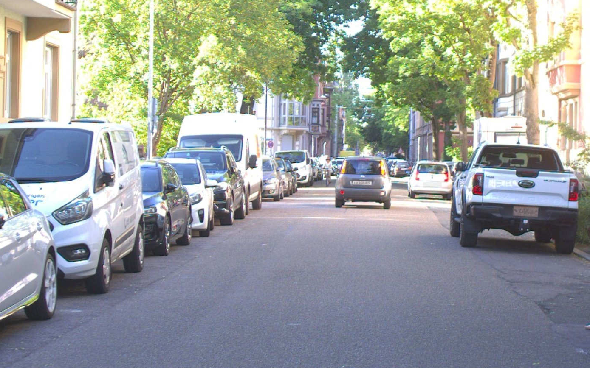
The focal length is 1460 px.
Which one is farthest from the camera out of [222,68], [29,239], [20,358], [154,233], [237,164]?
[222,68]

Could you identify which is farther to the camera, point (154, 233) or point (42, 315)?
point (154, 233)

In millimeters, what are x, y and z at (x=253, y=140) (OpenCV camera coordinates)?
(-1108, -1157, 38891)

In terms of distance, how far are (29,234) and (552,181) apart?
43.4 feet

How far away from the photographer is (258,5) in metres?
53.6

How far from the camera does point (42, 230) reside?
1307cm

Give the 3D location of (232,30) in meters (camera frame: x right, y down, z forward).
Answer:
(-2.37, -5.78, 54.91)

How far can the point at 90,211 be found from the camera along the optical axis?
619 inches

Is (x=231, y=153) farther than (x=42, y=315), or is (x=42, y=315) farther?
(x=231, y=153)

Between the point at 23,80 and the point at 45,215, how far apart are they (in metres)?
17.9

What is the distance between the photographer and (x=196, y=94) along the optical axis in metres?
57.9

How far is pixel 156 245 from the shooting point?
19531 millimetres

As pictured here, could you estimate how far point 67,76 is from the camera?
115 ft

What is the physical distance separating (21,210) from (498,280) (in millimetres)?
7952

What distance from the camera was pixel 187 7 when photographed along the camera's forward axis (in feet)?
184

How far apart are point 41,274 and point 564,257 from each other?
1233 centimetres

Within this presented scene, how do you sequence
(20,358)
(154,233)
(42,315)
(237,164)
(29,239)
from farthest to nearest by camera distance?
1. (237,164)
2. (154,233)
3. (42,315)
4. (29,239)
5. (20,358)

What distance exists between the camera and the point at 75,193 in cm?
1592

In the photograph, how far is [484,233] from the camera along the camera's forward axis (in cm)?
2487

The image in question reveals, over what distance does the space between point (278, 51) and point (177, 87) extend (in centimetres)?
491

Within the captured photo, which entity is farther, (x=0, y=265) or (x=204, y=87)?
(x=204, y=87)

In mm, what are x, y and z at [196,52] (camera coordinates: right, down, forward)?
(-3640, -4813, 53462)

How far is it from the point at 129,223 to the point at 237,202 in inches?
574
